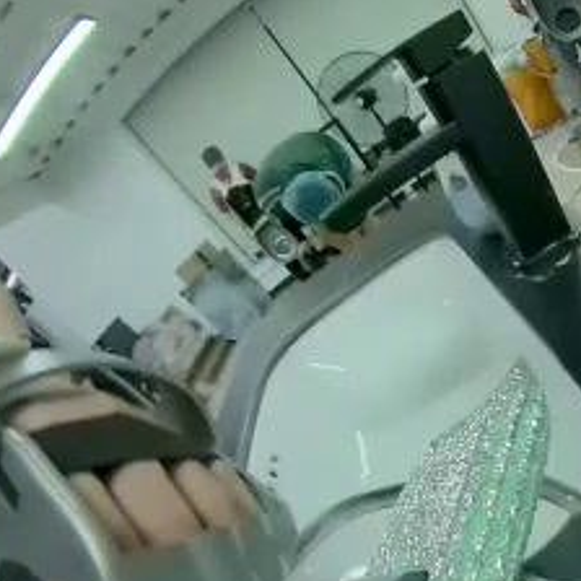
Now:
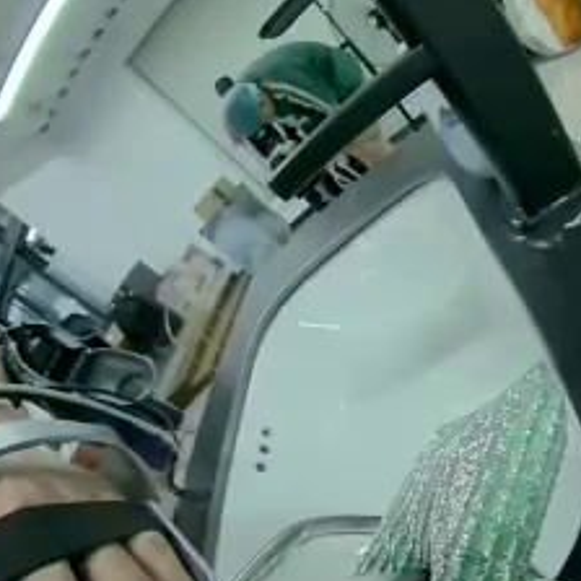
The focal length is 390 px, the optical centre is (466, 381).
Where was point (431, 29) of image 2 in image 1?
[460, 110]
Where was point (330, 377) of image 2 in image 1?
[335, 412]
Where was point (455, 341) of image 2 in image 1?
[452, 379]
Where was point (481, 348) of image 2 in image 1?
[476, 383]
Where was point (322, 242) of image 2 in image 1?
[328, 292]
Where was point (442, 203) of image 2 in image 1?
[443, 258]
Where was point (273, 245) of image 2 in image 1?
[253, 310]
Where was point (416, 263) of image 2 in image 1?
[416, 311]
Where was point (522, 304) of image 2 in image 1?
[526, 323]
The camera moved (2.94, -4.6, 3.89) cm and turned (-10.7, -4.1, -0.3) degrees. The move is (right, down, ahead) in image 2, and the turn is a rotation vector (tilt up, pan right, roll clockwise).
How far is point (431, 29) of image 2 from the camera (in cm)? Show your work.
Same point in image 1: (460, 110)
Lens distortion: too large to triangulate
Depth by eye ≈ 14.7 cm
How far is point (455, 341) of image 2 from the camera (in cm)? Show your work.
Same point in image 1: (452, 379)
Lens distortion: small
Corrected for the turn = (452, 379) rotated by (10.7, 4.1, 0.3) degrees = (480, 305)
Shift in y = 305 - 341 = -36 px
Pixels from centre = 305 - 381 = -76 px
Depth = (focal length · move down - pixels from centre · move ahead) / shift = (390 · (-4.6) - (-76) · 3.89) / (-36) = (-1794 - (-295.64)) / (-36) = -1498.36 / (-36) = 41.6 cm
